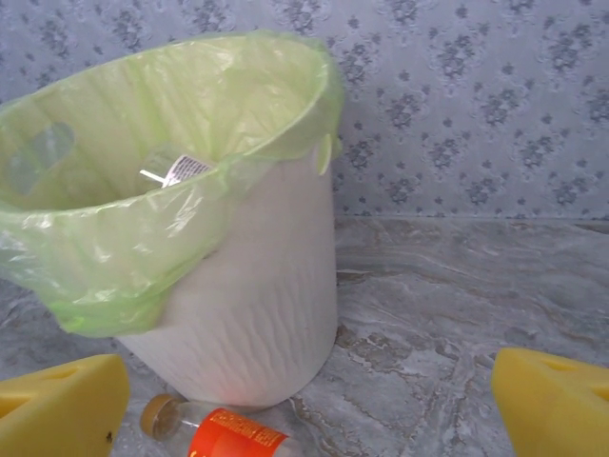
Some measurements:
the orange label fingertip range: 10.8 inches
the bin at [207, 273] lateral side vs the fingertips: left
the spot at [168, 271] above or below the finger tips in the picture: above
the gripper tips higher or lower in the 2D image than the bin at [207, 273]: lower
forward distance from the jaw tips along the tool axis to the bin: 4.4 inches
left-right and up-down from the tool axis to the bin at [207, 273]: 2.2 inches left, 1.6 inches down
